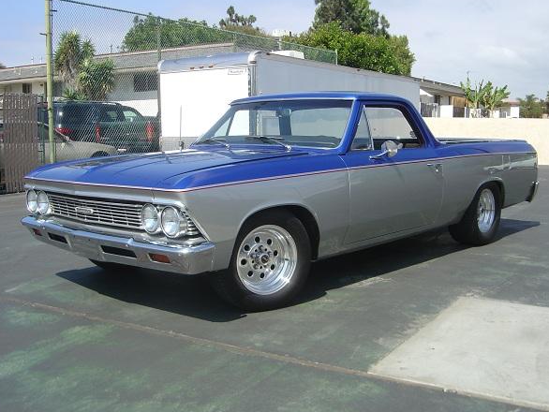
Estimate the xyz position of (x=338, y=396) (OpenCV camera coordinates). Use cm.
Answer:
(34, 101, 326)

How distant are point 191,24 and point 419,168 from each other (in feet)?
34.5

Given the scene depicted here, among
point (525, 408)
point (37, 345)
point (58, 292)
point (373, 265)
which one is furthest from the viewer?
point (373, 265)

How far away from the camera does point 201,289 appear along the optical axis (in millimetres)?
5355

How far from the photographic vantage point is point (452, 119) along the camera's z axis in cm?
2276

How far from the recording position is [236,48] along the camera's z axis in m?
17.5

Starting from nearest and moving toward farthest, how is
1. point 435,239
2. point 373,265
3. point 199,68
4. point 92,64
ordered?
point 373,265
point 435,239
point 199,68
point 92,64

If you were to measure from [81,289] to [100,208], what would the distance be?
1.16 metres

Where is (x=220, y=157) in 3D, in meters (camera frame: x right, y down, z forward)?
(-0.42, -0.38, 4.82)

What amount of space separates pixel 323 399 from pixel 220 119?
365cm

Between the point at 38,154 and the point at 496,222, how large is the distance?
9186 millimetres

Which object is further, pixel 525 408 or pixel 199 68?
pixel 199 68

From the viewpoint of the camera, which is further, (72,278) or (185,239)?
(72,278)

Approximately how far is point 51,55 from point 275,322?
9.43 metres

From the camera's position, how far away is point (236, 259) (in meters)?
4.43

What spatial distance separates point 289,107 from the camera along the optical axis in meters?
5.76

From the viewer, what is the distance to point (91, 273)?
590 cm

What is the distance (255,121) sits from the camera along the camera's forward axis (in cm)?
596

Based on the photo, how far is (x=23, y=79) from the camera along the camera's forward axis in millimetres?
29856

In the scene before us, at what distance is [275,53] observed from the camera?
39.9 feet

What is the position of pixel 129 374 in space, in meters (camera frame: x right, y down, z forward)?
(-0.84, 0.97, 3.58)

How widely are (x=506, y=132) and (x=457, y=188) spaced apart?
16378mm

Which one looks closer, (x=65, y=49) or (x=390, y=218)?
(x=390, y=218)
